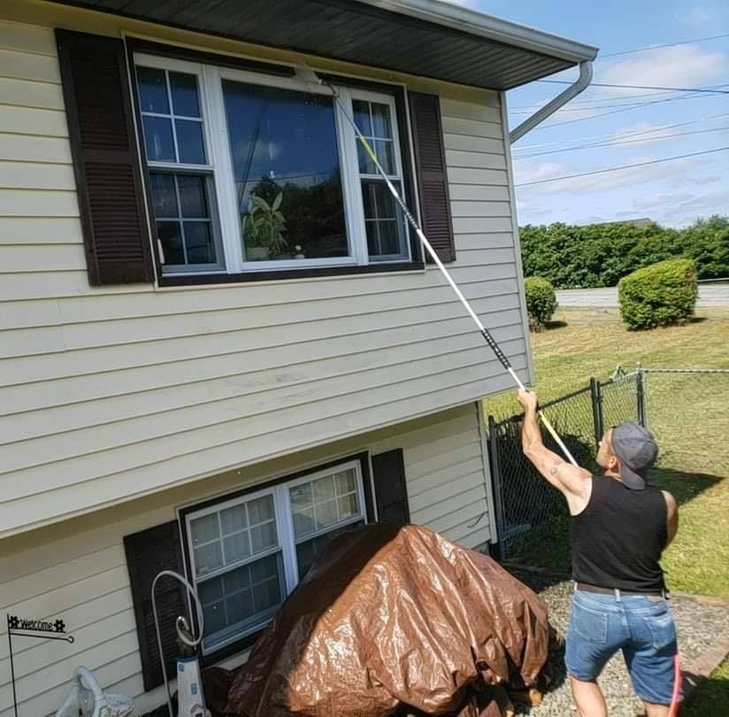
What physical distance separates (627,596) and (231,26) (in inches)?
161

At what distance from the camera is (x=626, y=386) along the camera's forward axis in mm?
10586

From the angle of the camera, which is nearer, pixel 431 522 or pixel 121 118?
pixel 121 118

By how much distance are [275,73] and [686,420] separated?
392 inches

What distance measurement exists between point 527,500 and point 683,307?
14.2 meters

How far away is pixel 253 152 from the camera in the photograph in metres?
4.79

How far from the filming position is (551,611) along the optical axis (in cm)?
584

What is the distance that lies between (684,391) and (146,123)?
494 inches

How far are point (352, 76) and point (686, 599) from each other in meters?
5.17

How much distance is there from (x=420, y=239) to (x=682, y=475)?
6010 millimetres

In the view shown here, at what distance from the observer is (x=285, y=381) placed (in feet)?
15.3

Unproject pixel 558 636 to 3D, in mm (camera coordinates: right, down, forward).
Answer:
(1489, 2126, 5184)

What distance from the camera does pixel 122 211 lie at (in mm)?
3988

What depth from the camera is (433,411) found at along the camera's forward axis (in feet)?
18.5

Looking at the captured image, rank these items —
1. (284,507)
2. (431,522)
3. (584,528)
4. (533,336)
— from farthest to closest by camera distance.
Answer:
(533,336) > (431,522) > (284,507) > (584,528)

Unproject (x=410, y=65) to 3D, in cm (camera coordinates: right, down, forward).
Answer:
(38, -237, 548)

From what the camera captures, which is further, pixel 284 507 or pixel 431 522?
pixel 431 522

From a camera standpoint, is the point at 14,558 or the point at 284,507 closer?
the point at 14,558

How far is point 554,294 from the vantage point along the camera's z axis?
22047 millimetres

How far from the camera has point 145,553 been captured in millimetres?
4574

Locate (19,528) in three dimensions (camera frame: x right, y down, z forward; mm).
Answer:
(-1804, 885, 3531)

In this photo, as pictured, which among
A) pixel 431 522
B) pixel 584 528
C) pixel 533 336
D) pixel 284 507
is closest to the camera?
pixel 584 528

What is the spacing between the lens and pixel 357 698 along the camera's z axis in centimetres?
408
